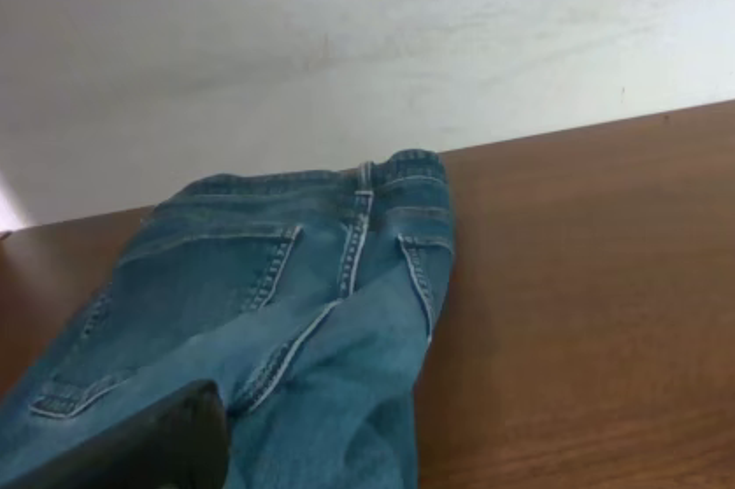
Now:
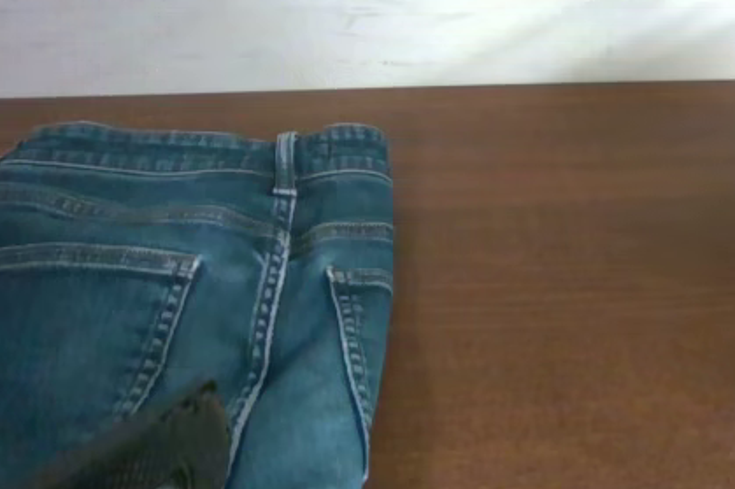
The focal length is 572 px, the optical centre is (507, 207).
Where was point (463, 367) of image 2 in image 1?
[516, 302]
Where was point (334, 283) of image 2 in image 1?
[403, 242]
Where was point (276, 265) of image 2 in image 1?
[357, 232]
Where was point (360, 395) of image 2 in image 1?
[424, 294]
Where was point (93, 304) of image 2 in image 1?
[225, 258]
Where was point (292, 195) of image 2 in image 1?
[369, 194]
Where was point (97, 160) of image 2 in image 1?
[229, 191]
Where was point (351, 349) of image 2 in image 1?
[417, 272]
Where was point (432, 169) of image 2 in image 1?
[484, 190]
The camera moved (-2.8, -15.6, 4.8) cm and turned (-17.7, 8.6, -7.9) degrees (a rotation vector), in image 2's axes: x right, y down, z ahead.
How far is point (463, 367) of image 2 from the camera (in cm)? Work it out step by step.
In image 1: (516, 302)
Lens distortion: small
Without the rotation = (516, 302) rotated by (17.7, -8.6, 7.9) degrees = (428, 118)
Shift in y = 118 - 367 = -249 px
Pixels from centre = 118 - 207 = -89 px
Depth = (focal length · move down - pixels from centre · move ahead) / shift = (572 · (-15.6) - (-89) · 4.8) / (-249) = (-8923.2 - (-427.2)) / (-249) = -8496 / (-249) = 34.1 cm
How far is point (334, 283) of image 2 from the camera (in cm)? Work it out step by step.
In image 1: (403, 242)
Lens distortion: small
Without the rotation = (403, 242) rotated by (17.7, -8.6, 7.9) degrees = (314, 38)
Shift in y = 38 - 283 = -245 px
Pixels from centre = 38 - 207 = -169 px
Depth = (focal length · move down - pixels from centre · move ahead) / shift = (572 · (-15.6) - (-169) · 4.8) / (-245) = (-8923.2 - (-811.2)) / (-245) = -8112 / (-245) = 33.1 cm
